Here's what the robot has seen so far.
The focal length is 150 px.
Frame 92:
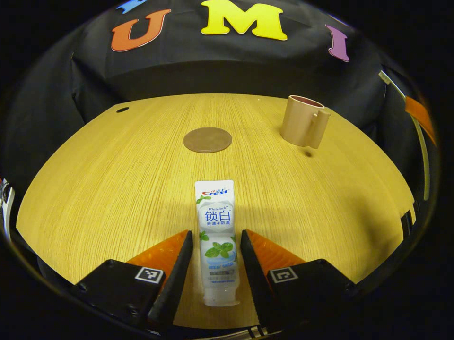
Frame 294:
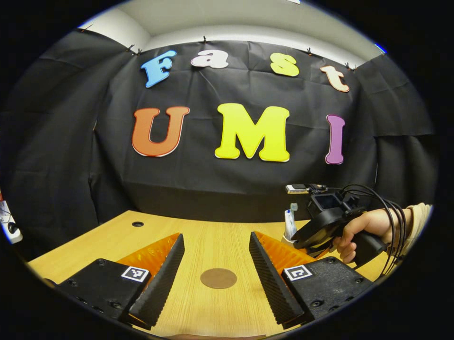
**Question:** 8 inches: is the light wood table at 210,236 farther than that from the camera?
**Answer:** Yep

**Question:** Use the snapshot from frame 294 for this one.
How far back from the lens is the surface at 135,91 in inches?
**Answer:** 23.7 inches

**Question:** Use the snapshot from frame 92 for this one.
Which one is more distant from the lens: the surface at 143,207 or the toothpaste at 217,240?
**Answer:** The surface at 143,207

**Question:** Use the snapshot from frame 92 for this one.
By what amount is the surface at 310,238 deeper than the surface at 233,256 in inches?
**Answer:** 1.1 inches

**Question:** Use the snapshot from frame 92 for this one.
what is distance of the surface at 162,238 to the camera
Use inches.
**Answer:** 5.4 inches

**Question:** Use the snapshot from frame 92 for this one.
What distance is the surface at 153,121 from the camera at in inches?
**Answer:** 13.4 inches

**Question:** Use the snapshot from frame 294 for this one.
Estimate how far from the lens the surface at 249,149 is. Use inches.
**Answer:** 25.2 inches

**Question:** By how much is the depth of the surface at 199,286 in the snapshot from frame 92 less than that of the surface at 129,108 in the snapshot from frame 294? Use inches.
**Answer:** 19.4 inches

